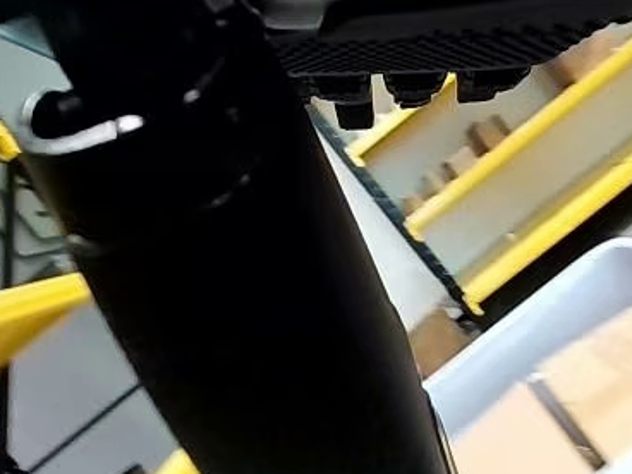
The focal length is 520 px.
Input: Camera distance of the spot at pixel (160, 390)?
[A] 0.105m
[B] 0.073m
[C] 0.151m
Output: B
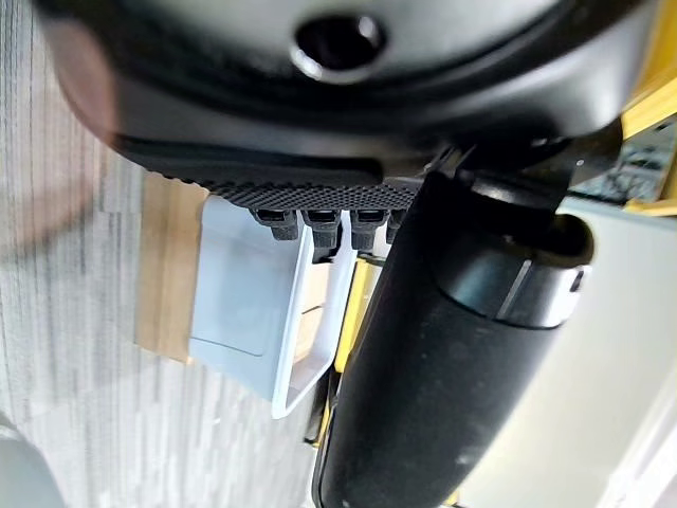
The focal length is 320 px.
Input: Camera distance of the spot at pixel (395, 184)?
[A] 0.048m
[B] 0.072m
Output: B
